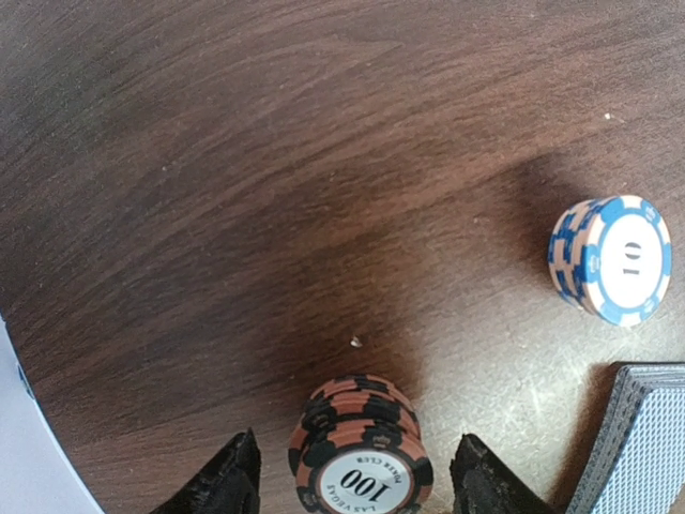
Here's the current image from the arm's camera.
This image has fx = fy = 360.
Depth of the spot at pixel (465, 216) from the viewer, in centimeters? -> 11.2
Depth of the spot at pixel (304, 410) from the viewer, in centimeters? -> 10.6
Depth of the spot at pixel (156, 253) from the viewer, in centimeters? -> 11.1
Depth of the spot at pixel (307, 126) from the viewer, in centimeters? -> 10.9
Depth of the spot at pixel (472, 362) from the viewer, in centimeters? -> 11.5
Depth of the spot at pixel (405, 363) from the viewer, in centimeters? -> 11.5
